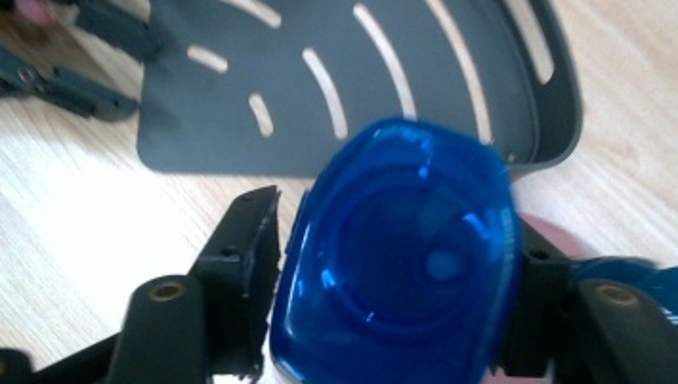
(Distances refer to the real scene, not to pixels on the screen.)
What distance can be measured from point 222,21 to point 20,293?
0.183m

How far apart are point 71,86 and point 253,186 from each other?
9.6cm

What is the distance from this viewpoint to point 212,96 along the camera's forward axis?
230mm

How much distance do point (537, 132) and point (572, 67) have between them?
0.133 feet

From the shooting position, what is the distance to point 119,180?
0.722 feet

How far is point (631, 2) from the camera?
0.256 meters

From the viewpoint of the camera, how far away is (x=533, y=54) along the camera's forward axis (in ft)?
0.770

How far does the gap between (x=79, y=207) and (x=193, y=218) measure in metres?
0.062

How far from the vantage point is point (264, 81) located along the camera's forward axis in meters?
0.233

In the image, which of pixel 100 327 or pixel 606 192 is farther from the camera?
pixel 606 192

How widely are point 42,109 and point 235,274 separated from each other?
0.717ft

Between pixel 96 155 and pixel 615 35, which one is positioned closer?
pixel 96 155

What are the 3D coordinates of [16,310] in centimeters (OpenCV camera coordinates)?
(-16.9, 6.2, 20.7)

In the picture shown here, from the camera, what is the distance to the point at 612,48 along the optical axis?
0.821 ft

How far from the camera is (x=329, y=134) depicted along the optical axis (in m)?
0.230

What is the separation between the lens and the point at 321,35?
0.786 feet

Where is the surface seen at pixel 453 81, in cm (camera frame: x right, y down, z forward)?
(6.5, -6.3, 24.0)

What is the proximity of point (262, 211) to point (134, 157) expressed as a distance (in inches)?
6.40

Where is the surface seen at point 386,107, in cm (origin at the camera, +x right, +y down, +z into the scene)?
(2.6, -4.7, 23.5)

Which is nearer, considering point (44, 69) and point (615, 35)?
point (44, 69)

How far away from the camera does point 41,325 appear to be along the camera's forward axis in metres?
0.206
